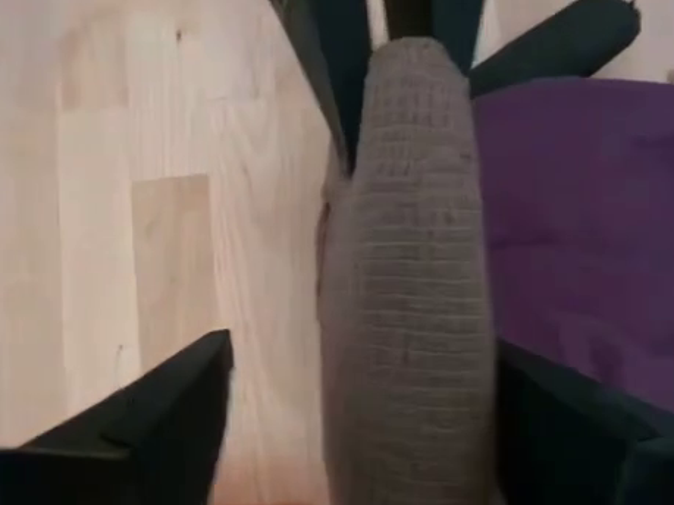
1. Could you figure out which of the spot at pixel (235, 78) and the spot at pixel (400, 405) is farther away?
That would be the spot at pixel (235, 78).
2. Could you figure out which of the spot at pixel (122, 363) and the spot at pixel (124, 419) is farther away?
That would be the spot at pixel (122, 363).
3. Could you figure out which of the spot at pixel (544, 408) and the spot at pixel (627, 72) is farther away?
That would be the spot at pixel (627, 72).
